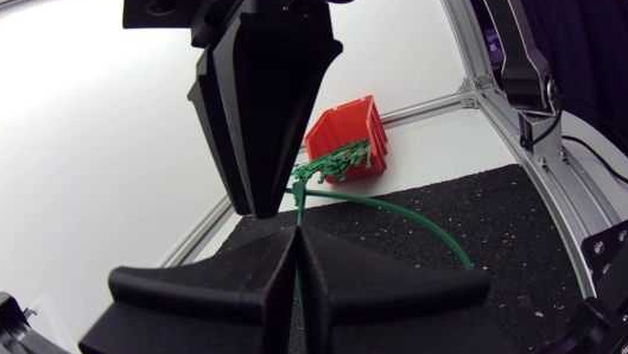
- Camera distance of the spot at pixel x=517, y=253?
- Close to 23.6 cm.
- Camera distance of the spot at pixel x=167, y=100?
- Close to 61.8 cm.
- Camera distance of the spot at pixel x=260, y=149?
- Close to 10.8 cm.
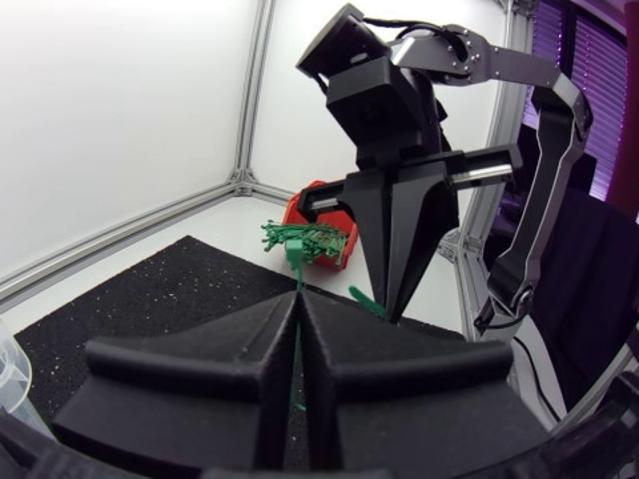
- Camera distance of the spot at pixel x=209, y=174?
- Close to 81.5 cm.
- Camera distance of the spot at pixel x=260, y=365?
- Close to 4.3 cm.
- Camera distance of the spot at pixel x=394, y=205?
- Close to 16.4 cm.
